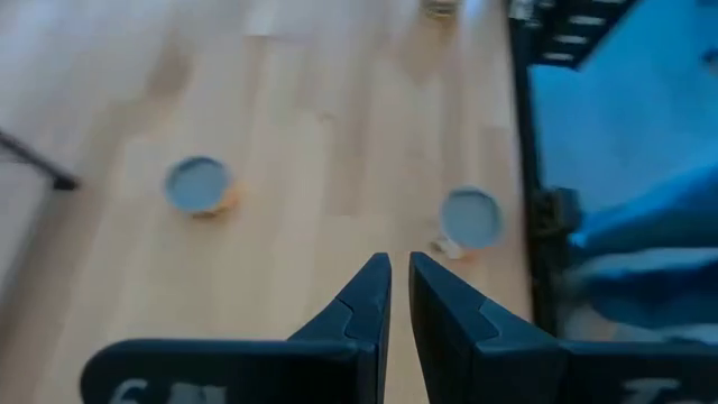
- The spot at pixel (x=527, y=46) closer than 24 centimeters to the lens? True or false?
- false
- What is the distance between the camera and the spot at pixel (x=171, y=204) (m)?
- It's 0.400 meters away.
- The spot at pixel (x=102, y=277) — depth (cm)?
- Close to 36.8 centimeters.
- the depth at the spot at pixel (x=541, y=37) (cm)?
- It's roughly 67.1 centimeters from the lens.
